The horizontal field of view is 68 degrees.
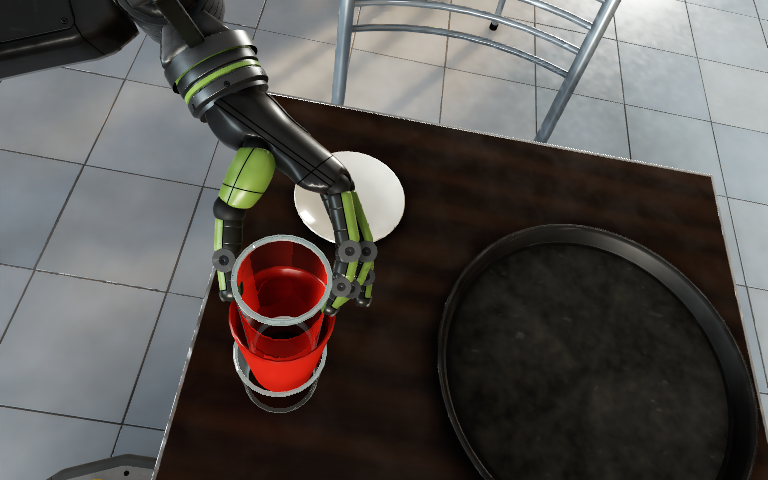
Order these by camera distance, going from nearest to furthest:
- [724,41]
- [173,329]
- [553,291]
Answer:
[553,291]
[173,329]
[724,41]

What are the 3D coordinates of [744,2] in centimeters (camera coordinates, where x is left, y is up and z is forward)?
(-147.3, 97.0, 232.0)

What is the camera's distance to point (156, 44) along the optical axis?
1745mm

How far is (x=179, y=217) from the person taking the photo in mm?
1477

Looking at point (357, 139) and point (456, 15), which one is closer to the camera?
point (357, 139)

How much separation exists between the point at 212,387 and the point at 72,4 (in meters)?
0.351

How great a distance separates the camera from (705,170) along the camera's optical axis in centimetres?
183.8

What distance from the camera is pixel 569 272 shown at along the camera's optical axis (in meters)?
0.672

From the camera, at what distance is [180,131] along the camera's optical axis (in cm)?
160.5

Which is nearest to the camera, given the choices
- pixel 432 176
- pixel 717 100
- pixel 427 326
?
pixel 427 326

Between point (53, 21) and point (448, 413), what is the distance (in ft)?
1.488

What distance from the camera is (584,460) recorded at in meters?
0.569

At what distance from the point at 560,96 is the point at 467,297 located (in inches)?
17.87

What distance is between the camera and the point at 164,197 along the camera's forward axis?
1498mm

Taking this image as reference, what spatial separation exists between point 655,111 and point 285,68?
4.093 ft

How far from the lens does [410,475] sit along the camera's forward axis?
21.33 inches

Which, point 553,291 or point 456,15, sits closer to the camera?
point 553,291

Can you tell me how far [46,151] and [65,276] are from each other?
38.2 cm

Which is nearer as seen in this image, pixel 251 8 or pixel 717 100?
pixel 251 8

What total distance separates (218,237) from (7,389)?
1136 mm

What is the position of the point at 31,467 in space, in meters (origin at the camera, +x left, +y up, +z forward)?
(0.720, -0.464, 1.159)

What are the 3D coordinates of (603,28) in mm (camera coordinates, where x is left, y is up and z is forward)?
(-322, 310, 833)

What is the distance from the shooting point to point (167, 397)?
49.70 inches
